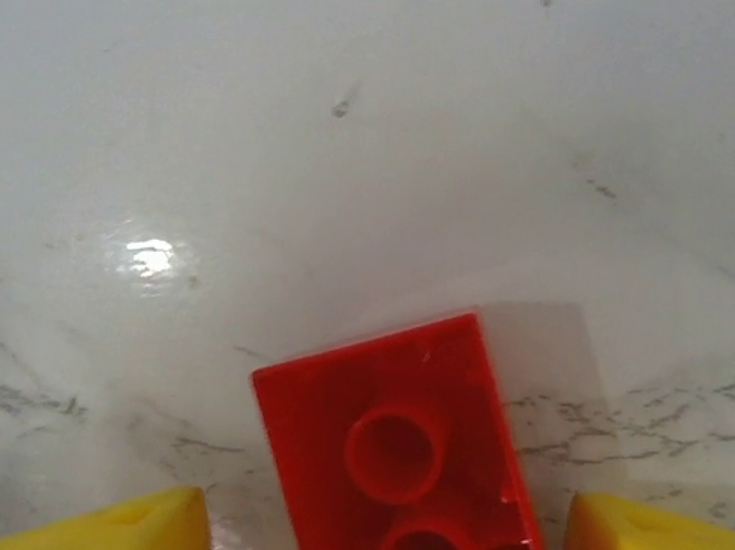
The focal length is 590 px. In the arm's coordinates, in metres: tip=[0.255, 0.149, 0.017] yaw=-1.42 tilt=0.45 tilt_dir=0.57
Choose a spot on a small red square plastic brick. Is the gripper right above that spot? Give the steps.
Small red square plastic brick: at (420, 540)
Spot straight below the gripper: (389, 521)
Error right in the image ≈ 0.006 m
Error up in the image ≈ -0.001 m
Image right, in the arm's axes = (cos(yaw), sin(yaw)) = (cos(-1.42), sin(-1.42)) = (0.150, -0.989)
Image up, in the arm's axes = (-sin(yaw), cos(yaw)) = (0.989, 0.150)
Move = error right × image right + error up × image up = 0.006 × (0.150, -0.989) + (-0.001) × (0.989, 0.150) = (0.000, -0.006) m
Target = tip + move = (0.255, 0.149) + (0.000, -0.006) = (0.255, 0.143) m
Distance to move = √(0.000² + (-0.006)²) = 0.006 m
Lined up (within 0.02 m)? 0.006 < 0.02, so yes
